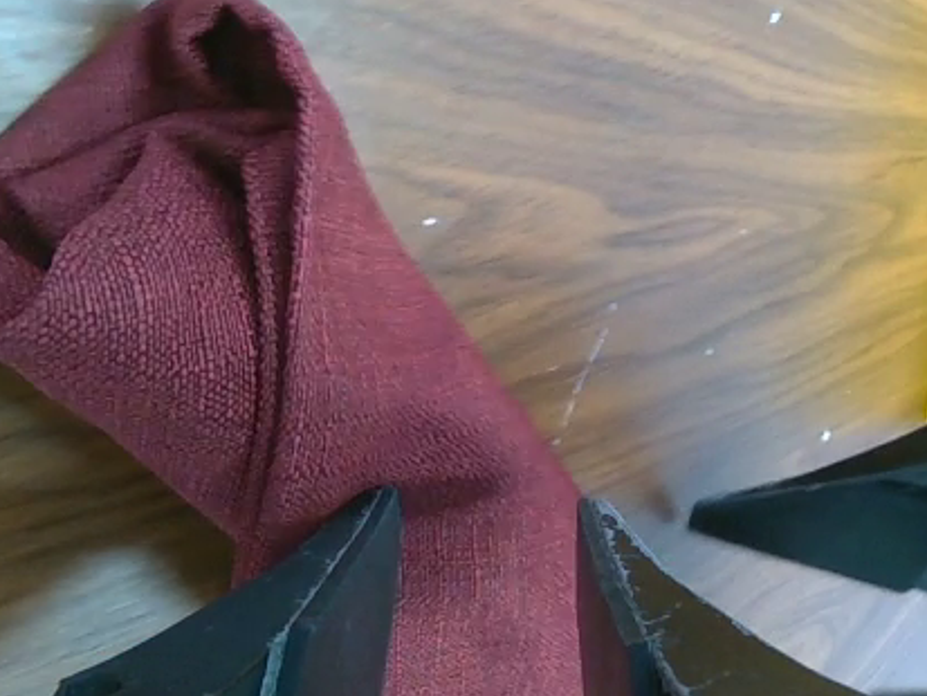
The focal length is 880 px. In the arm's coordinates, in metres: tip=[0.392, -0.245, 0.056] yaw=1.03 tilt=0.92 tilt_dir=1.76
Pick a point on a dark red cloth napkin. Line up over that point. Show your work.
Dark red cloth napkin: at (176, 252)
Spot straight below the gripper: (443, 496)
Gap right in the picture ≈ -0.043 m
Gap up in the picture ≈ 0.048 m
Picture right, in the arm's axes = (cos(yaw), sin(yaw)) = (cos(1.03), sin(1.03)) = (0.515, 0.857)
Picture up, in the arm's axes = (-sin(yaw), cos(yaw)) = (-0.857, 0.515)
Move = gap right × picture right + gap up × picture up = -0.043 × (0.515, 0.857) + 0.048 × (-0.857, 0.515) = (-0.063, -0.012) m
Goal = tip + move = (0.392, -0.245) + (-0.063, -0.012) = (0.329, -0.257) m
Length of the move = √((-0.063)² + (-0.012)²) = 0.064 m
Already lined up (within 0.02 m)? 0.064 ≥ 0.02, so no
